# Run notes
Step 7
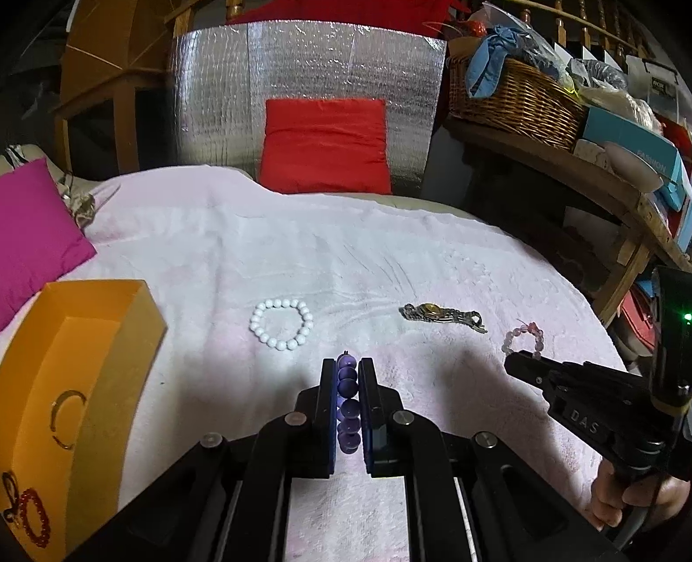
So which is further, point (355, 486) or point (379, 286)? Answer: point (379, 286)
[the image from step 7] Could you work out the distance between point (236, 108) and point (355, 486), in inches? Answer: 42.3 inches
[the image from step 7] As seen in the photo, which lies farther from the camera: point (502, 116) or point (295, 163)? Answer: point (295, 163)
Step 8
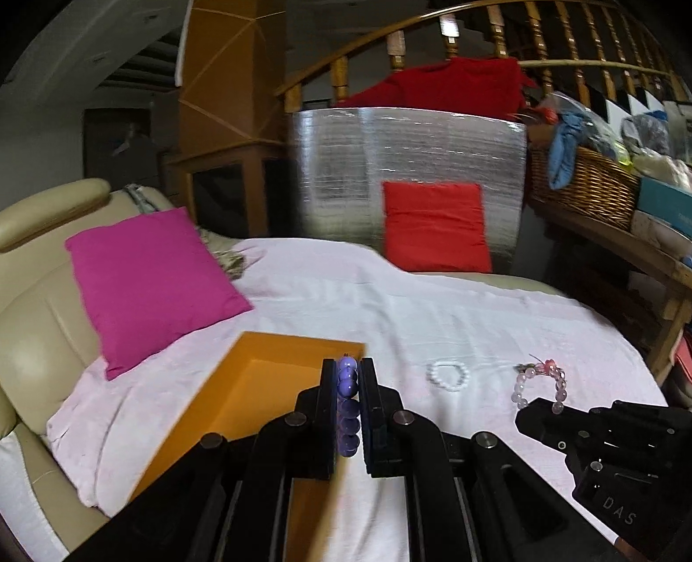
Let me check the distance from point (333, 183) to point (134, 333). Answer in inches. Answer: 37.2 inches
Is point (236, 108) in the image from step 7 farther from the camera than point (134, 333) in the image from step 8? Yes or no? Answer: yes
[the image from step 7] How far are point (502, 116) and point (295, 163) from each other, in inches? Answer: 23.5 inches
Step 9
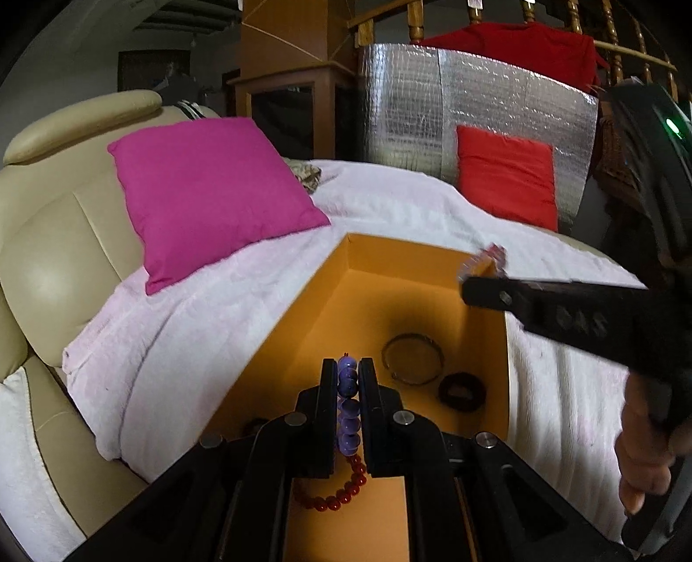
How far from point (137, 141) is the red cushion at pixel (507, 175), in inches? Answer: 42.0 inches
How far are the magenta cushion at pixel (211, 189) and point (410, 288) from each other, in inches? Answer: 14.9 inches
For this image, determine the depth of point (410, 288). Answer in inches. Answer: 13.9 inches
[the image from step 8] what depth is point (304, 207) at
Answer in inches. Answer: 46.2 inches
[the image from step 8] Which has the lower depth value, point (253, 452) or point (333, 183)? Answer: point (253, 452)
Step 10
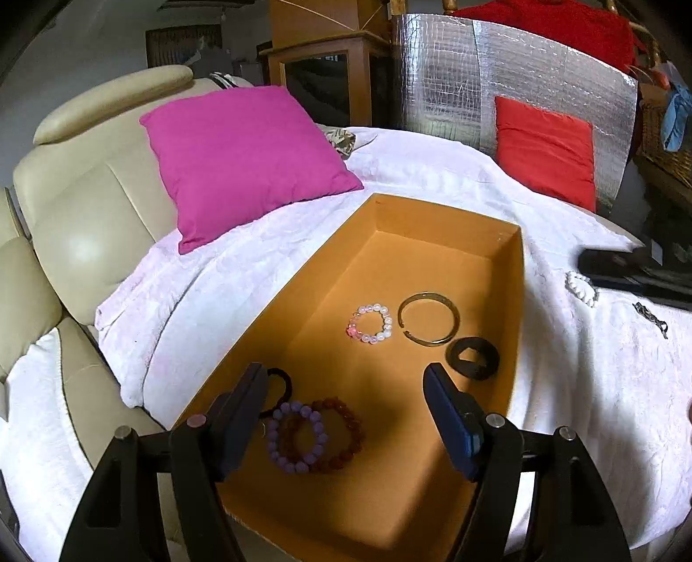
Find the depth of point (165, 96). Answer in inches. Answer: 20.2 inches
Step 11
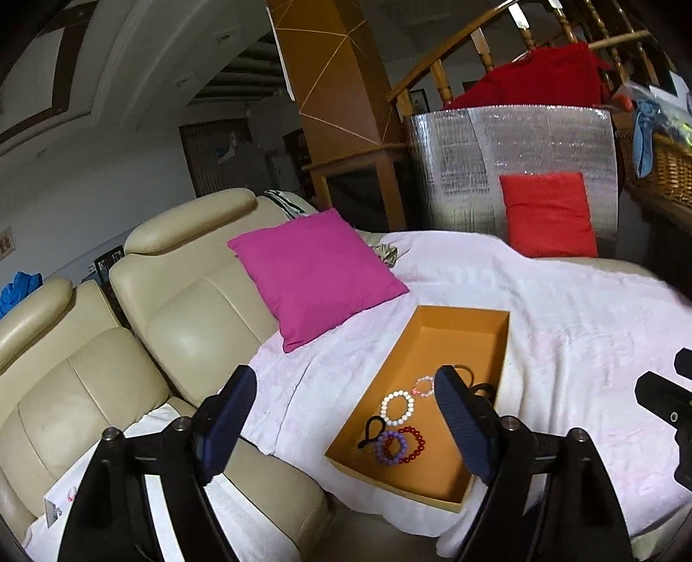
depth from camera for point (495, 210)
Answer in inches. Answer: 43.4 inches
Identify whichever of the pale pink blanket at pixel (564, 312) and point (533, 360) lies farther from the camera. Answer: the pale pink blanket at pixel (564, 312)
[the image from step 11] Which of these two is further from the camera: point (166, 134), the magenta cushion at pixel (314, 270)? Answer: point (166, 134)
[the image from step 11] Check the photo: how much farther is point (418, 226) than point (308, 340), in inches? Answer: 24.6 inches
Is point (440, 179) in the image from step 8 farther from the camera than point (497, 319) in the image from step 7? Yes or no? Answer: yes
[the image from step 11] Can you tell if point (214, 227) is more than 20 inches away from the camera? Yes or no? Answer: yes
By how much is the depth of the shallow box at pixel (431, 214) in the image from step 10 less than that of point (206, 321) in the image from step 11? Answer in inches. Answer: 12.0 inches
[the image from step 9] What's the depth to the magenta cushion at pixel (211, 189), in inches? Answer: 16.7 inches
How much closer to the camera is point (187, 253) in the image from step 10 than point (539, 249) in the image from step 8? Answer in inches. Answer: 24.0 inches
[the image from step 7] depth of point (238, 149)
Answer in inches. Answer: 34.5 inches
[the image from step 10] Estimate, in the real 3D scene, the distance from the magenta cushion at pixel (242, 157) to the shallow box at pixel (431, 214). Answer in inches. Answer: 13.7 inches
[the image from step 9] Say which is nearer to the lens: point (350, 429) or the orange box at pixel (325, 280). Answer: point (350, 429)
